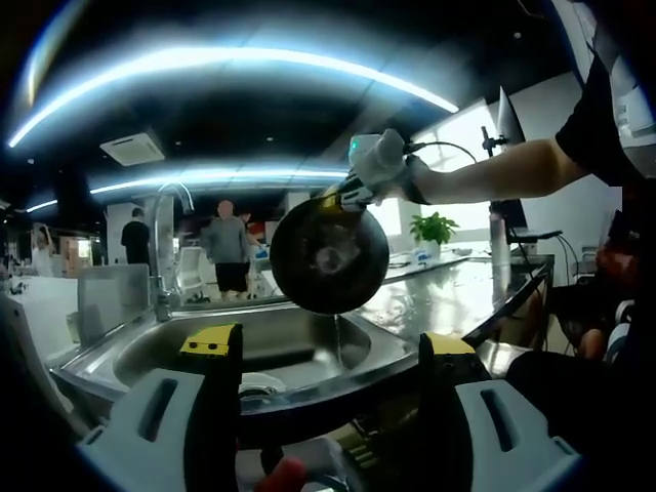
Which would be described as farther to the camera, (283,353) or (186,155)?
(186,155)

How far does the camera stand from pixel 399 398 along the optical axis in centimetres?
18.0

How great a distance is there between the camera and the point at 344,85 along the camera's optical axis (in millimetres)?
2229

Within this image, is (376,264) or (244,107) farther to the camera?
(244,107)

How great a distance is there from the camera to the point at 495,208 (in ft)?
1.960

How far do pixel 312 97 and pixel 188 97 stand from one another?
1666 mm

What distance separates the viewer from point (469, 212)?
2.677m

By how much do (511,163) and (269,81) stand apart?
2.720 m

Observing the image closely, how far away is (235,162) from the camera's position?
11.754 ft

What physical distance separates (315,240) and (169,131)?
3.470 meters

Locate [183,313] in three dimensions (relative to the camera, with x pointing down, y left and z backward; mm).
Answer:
(169, 368, -416)

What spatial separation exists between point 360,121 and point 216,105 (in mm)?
2185

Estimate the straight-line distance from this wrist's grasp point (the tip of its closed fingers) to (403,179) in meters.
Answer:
0.248

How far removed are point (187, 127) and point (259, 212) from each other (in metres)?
2.965

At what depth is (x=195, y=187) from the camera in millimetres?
3870

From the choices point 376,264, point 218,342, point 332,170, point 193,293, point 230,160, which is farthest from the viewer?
point 332,170

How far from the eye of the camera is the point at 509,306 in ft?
0.968

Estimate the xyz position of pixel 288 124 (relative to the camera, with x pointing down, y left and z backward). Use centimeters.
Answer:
(-183.5, 71.4, -293.3)

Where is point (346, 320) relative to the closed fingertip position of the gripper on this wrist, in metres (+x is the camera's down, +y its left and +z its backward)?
(0.098, -0.026, -0.278)

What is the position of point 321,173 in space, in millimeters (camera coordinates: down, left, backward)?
(-1555, 302, -4651)

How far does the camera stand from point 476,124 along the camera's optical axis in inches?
88.24

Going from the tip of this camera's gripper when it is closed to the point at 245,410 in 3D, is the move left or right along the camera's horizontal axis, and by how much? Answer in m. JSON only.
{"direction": "left", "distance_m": 0.073}

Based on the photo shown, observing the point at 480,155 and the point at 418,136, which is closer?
the point at 480,155

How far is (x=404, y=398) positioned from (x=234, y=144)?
384.0 centimetres

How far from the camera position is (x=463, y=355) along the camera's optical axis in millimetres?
75

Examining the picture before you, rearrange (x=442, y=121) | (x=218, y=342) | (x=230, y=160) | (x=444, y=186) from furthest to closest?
(x=230, y=160), (x=442, y=121), (x=444, y=186), (x=218, y=342)

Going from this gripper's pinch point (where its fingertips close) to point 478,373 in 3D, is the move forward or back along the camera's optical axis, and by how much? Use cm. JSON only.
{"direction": "back", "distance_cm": 6.5}
